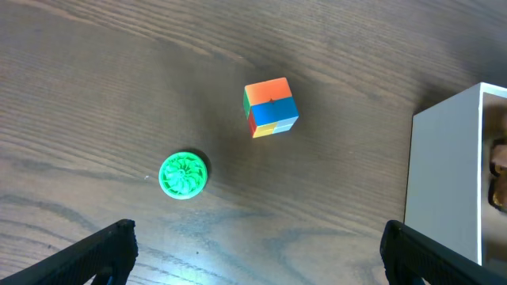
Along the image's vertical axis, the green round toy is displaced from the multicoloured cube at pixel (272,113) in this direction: down.
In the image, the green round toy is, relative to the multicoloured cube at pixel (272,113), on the left.
